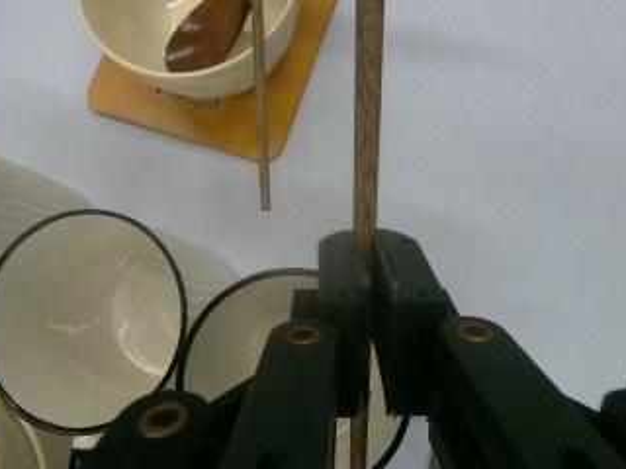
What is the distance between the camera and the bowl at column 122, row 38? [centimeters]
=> Maybe 24.4 cm.
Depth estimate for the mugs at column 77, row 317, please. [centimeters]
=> The camera is 22.7 cm from the mugs at column 77, row 317.
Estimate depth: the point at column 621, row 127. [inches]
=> It's about 10.0 in away.
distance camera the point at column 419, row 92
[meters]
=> Estimated at 0.270 m.
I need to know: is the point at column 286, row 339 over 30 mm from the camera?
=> Yes
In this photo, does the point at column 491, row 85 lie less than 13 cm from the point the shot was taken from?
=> No
